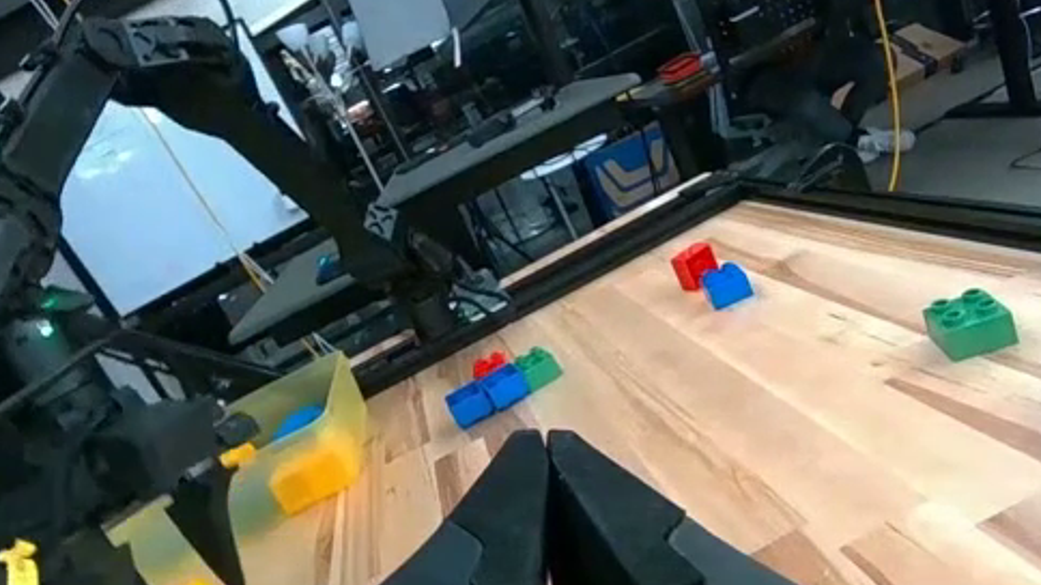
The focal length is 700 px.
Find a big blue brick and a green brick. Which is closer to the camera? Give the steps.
Big blue brick: pixel (506, 381), depth ≈ 57.5 cm
Green brick: pixel (971, 325), depth ≈ 36.2 cm
Compare the depths: 36.2 < 57.5
Closer to the camera: green brick
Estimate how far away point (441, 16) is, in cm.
343.5
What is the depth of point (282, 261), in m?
3.457
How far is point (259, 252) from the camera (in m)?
3.424
